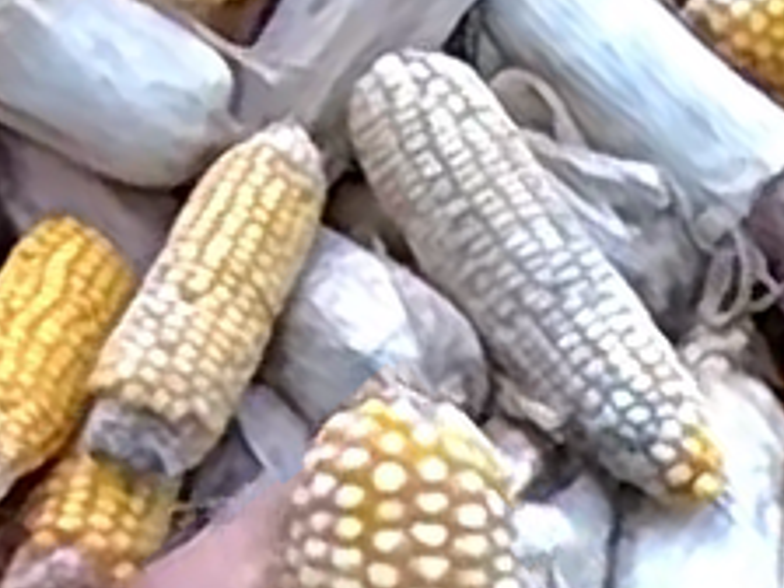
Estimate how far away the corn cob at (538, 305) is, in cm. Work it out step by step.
Edge pixels: (380, 57), (699, 504)
Actual span ≈ 17.5 cm
Apparent span = √((699 - 380)² + (504 - 57)²) = 549 px
Focal length ≈ 2090 px
Depth = focal length · actual span / apparent span = 2090 · 17.5 / 549 = 66.6 cm
